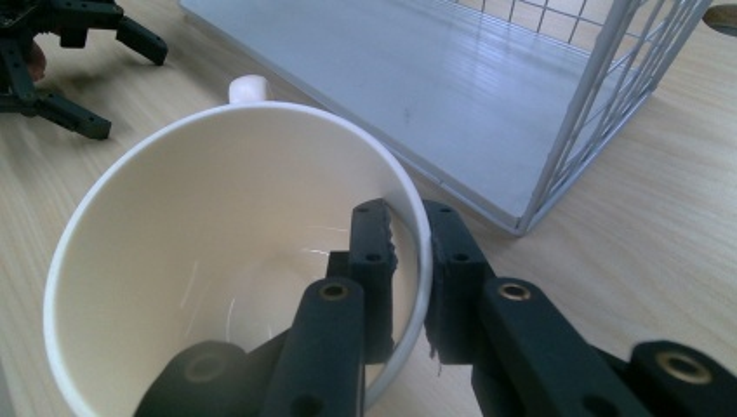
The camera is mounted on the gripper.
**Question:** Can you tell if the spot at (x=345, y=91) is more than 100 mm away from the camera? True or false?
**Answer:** true

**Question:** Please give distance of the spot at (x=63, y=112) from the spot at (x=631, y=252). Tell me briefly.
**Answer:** roughly 365 mm

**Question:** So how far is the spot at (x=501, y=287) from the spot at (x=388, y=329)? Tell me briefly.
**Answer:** Roughly 24 mm.

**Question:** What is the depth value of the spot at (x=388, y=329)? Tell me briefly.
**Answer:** Roughly 78 mm from the viewpoint.

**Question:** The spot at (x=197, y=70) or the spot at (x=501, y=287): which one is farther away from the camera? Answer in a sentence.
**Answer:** The spot at (x=197, y=70) is the farther one.

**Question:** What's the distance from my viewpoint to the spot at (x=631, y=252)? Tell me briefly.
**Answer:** Around 193 mm.

